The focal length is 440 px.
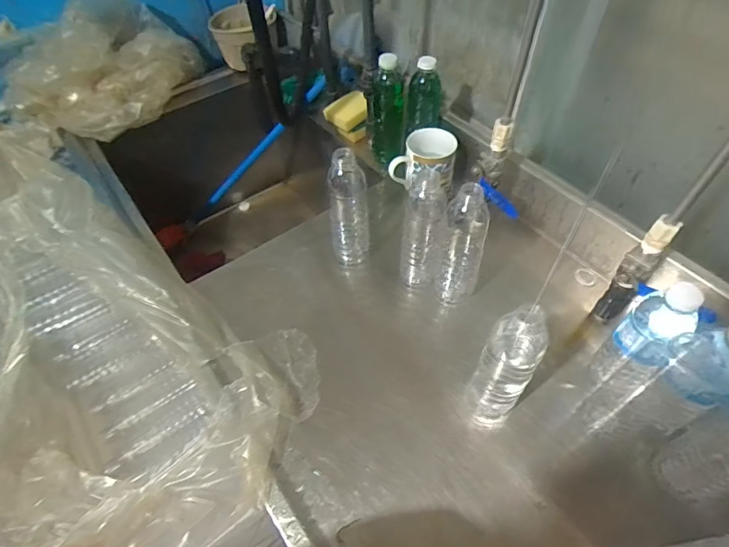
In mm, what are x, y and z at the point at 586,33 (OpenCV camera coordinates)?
(329, -357, 651)

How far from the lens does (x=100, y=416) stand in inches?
33.12

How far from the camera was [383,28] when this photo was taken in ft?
3.40

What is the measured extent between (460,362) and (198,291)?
0.42 meters

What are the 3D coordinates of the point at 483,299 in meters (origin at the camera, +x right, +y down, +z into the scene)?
(0.180, 0.039, 0.664)

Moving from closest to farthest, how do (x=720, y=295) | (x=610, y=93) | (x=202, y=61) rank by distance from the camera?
(x=720, y=295) < (x=610, y=93) < (x=202, y=61)

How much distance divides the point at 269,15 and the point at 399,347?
0.90 meters

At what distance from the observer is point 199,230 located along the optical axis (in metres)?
1.18

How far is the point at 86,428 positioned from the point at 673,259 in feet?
3.37

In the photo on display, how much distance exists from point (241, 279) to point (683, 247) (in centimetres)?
68.4

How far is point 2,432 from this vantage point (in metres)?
0.61

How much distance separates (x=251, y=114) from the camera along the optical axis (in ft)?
4.17

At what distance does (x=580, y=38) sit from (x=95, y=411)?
41.56 inches

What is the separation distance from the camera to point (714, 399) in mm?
465

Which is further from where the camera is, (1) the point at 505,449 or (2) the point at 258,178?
(2) the point at 258,178

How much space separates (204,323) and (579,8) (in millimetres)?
719

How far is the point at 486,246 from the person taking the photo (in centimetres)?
79.8

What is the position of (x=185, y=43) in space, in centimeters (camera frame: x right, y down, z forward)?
(-45.8, -59.0, 112.4)

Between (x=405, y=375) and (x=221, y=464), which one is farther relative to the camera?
(x=405, y=375)

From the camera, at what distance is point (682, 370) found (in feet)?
1.58

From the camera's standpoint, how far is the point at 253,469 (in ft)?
1.73

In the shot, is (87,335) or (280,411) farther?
(87,335)

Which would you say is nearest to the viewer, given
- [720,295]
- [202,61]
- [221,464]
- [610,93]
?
[221,464]
